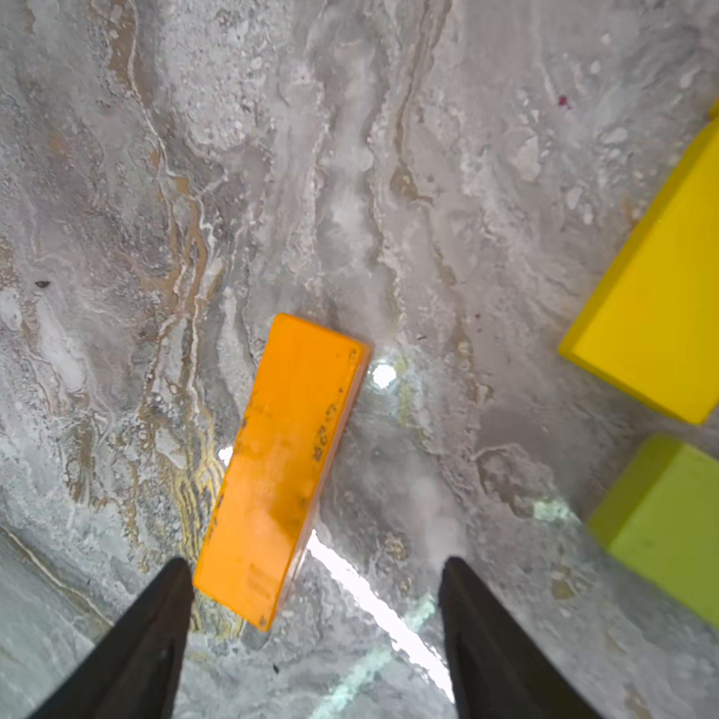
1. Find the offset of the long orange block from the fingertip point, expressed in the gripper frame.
1 cm left, 1 cm up, 3 cm forward.
